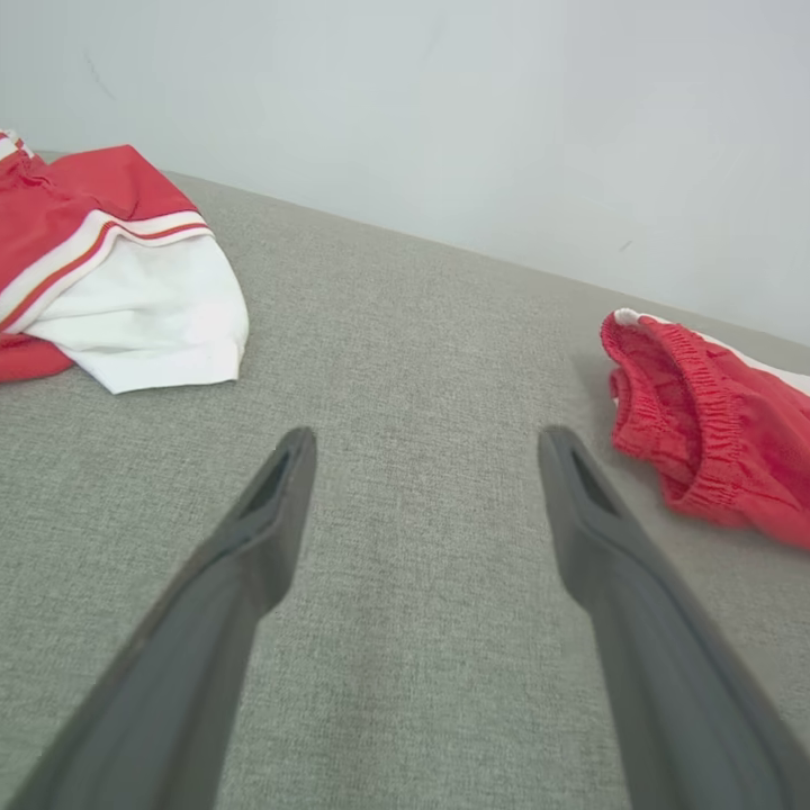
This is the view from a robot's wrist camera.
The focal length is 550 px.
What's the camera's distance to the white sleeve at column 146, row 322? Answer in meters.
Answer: 0.255 m
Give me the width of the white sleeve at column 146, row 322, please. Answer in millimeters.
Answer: 96 mm
